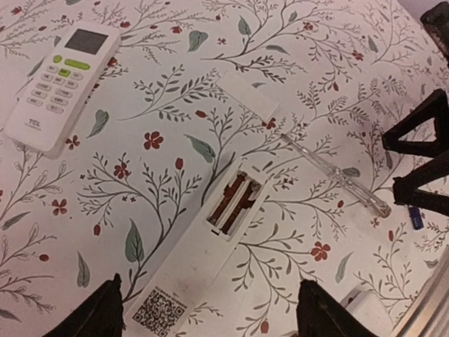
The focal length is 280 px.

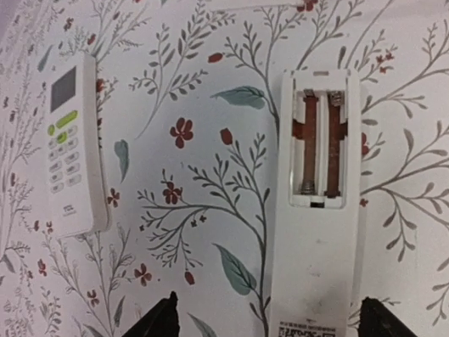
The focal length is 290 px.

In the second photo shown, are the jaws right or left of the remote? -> left
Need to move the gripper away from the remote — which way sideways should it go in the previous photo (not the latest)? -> right
